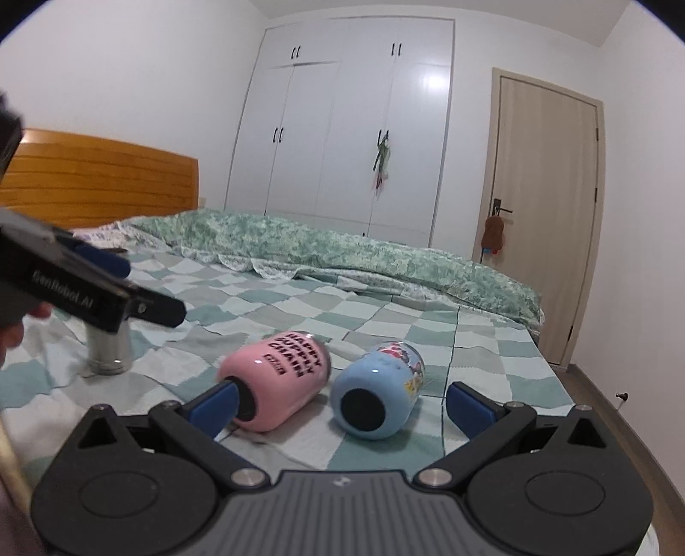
Give me the range from the camera to the spot at (485,220). Tell me briefly.
Answer:
Estimated at 188 cm.
Depth reading at the steel cup located at (107,353)? Tell me briefly.
Answer:
Roughly 29 cm from the viewpoint.
how far away is the spot at (141,156) from the steel cup located at (107,353)
Answer in a sentence.
Answer:
My estimate is 179 cm.
Between the spot at (141,156) and the spot at (494,157), what's closest to the camera? Answer in a sentence.
Answer:
The spot at (141,156) is nearer the lens.
I need to know: is the spot at (474,121) over 80 cm from the camera? True or false?
Answer:
True
Could you estimate how far the spot at (525,257) is from the camera? Tell me briefly.
Answer:
Looks like 184 cm.
Does the spot at (356,264) lie beyond 50 cm of the camera? True or false?
Answer:
True
Estimate, in the real 3D scene, the distance from the spot at (361,61) to the spot at (485,220). Tell me briefly.
Answer:
Looks like 153 cm.
